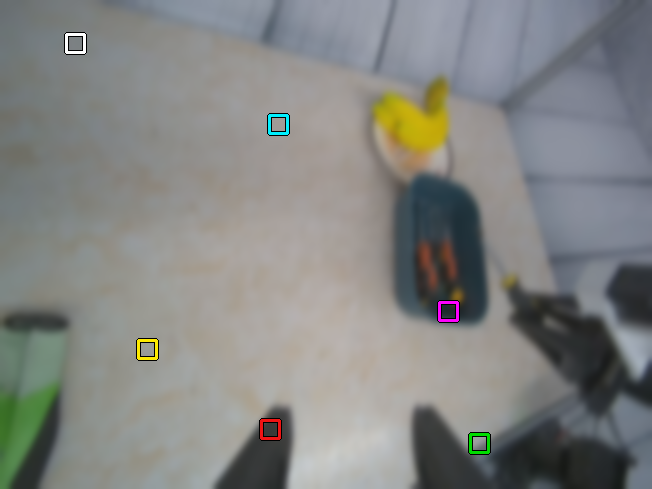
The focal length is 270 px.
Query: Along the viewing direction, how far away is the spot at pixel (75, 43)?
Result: 15.3 inches
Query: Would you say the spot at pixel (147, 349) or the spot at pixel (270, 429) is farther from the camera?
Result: the spot at pixel (147, 349)
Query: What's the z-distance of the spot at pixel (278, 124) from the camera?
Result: 18.5 inches
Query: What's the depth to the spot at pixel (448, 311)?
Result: 18.8 inches
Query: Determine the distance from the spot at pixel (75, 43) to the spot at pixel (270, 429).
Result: 20.7 inches
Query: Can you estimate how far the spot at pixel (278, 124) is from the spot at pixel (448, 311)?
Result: 16.7 inches
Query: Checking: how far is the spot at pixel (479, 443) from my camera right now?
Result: 17.3 inches
